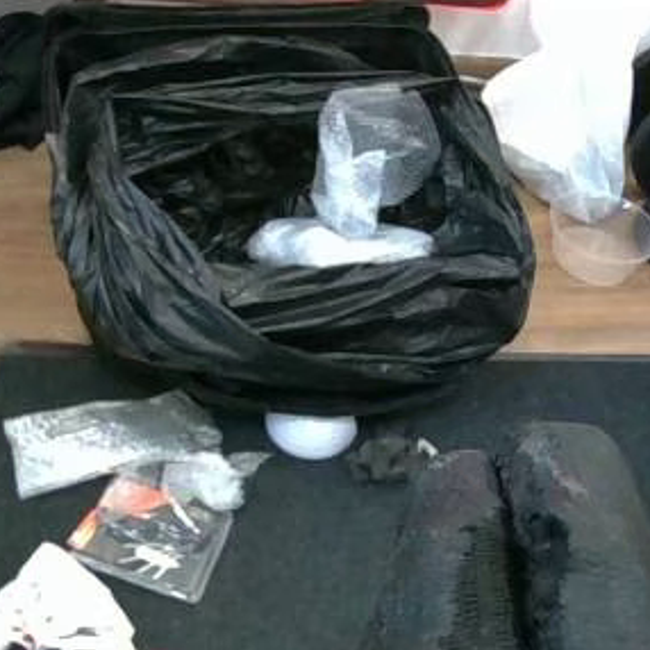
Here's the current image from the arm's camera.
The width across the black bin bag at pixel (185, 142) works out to 45.2 centimeters.
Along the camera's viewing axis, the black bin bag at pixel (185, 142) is 91.4 centimeters out.
